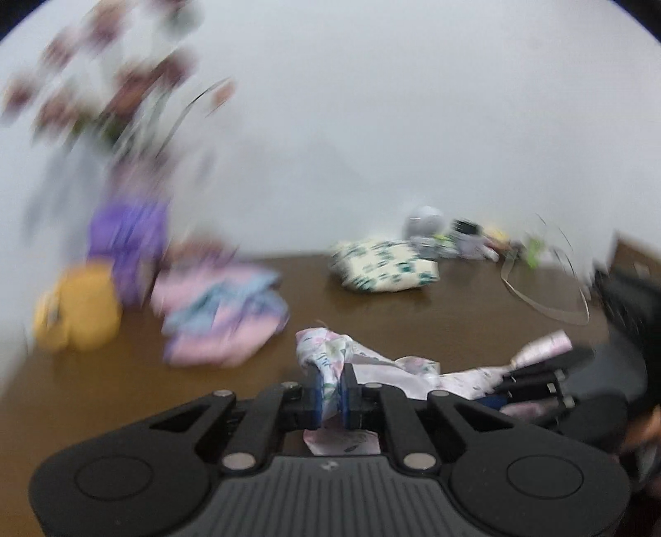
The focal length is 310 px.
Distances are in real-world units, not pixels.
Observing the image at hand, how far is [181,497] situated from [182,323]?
1.160 ft

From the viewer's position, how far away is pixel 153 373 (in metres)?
0.287

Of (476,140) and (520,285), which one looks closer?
(520,285)

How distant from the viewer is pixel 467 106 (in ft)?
2.272

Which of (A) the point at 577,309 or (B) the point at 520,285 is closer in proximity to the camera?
(A) the point at 577,309

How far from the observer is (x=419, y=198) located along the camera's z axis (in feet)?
2.522

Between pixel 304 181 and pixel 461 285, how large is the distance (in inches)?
16.24

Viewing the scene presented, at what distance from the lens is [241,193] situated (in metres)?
0.633

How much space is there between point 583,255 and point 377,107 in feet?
3.775

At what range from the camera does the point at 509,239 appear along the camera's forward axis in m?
0.885

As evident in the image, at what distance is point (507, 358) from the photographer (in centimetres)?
35.8

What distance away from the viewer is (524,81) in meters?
0.695

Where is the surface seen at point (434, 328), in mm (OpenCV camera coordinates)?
(150, 41, 429)

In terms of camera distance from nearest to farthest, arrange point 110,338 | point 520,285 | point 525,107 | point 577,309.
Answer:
point 110,338 < point 577,309 < point 520,285 < point 525,107

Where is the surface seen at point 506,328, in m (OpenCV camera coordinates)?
(0.284, 0.046, 0.441)

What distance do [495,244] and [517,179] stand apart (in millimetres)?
258

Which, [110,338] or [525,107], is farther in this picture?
[525,107]

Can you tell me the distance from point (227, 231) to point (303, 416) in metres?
0.628

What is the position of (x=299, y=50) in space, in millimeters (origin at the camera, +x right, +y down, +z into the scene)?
(-70, -566, 529)

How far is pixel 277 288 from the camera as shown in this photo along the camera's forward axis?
20.67 inches

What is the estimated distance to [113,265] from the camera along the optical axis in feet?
1.249

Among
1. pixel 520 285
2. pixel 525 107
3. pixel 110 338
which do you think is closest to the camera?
pixel 110 338

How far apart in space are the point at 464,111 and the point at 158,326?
2.949ft
